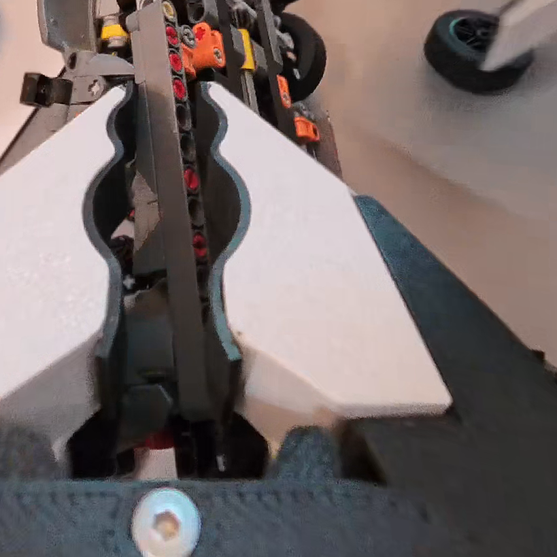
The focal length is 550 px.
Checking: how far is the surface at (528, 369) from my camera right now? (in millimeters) Approximately 79 millimeters.
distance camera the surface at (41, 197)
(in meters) Its depth is about 0.09 meters.
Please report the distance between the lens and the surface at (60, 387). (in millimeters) Approximately 68 millimeters.
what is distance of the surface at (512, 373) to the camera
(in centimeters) Roughly 8 centimeters.
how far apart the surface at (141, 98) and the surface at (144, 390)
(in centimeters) About 7 centimeters.
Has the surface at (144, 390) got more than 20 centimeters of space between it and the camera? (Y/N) N
